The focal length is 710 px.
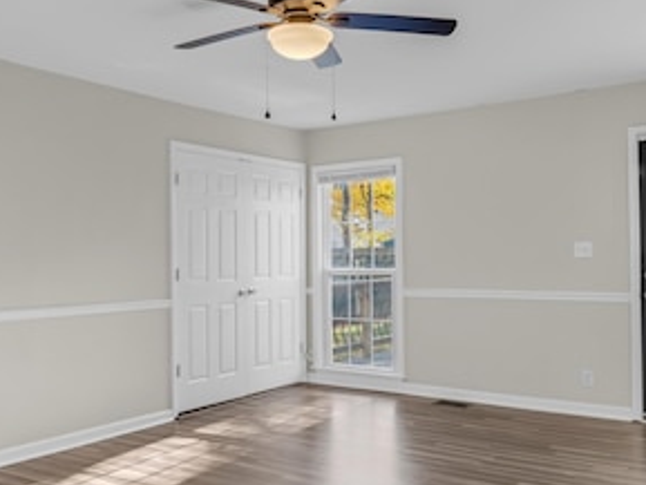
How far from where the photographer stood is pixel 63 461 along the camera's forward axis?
4331 millimetres

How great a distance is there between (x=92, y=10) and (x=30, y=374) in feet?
7.60

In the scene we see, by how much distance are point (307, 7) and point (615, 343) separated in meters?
3.64

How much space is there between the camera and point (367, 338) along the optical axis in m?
6.67

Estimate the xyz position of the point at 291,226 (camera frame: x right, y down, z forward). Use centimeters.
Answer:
(-30, -14, 677)

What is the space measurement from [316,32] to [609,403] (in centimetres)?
376

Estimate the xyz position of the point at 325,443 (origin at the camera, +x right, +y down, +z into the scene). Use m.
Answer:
(0.01, 1.33, 4.64)

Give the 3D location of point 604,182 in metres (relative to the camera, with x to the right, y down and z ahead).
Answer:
(2.10, -0.45, 5.38)

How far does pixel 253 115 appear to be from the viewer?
6186mm

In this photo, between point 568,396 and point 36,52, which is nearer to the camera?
point 36,52

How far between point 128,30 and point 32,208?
1.39 metres

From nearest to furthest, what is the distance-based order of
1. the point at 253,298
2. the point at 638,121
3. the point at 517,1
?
the point at 517,1
the point at 638,121
the point at 253,298

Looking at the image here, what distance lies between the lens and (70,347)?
475 cm

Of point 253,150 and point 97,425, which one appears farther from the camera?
point 253,150

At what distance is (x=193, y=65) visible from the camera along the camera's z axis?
4613 mm

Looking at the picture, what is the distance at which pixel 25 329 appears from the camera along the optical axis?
4471mm

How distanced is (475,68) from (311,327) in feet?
10.3

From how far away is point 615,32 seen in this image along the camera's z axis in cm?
409

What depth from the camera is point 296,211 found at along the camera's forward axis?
6.82 meters

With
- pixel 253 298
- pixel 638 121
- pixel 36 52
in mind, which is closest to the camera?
pixel 36 52

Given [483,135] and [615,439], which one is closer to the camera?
[615,439]

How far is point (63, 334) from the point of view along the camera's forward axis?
471 centimetres

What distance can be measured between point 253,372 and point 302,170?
2.00 meters
